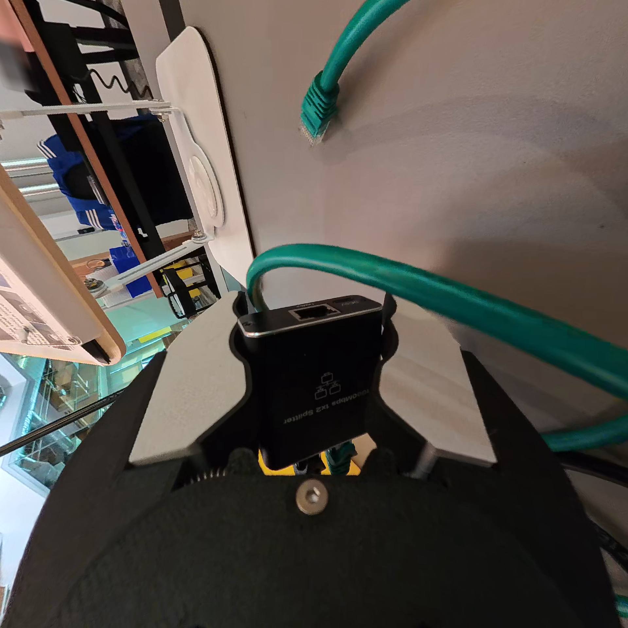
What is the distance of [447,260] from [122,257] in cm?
160.4

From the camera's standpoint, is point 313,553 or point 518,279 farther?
point 518,279

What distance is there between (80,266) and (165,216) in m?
0.922

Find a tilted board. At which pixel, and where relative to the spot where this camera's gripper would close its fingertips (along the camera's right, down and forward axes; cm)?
[44, 288], offset (-21.6, -0.9, 6.8)

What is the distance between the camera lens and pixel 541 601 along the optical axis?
38 mm

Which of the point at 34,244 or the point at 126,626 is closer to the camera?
the point at 126,626

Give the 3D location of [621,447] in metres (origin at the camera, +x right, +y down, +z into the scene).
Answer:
(0.101, 0.044, 0.086)

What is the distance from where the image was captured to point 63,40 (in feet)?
3.124

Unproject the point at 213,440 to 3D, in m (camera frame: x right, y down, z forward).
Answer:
(-0.024, 0.030, 0.063)

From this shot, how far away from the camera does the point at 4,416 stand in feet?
8.756

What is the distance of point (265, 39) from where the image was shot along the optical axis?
140mm

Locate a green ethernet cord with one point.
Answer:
(442,299)

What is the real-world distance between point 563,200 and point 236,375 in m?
0.106

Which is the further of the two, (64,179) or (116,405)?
(64,179)

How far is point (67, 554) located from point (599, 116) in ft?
0.468

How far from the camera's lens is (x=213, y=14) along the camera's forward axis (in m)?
0.168

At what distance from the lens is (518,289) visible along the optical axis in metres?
0.092

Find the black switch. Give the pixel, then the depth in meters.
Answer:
(319, 370), 0.095 meters

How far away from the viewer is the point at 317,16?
0.111m

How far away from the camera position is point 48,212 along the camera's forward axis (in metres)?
3.074
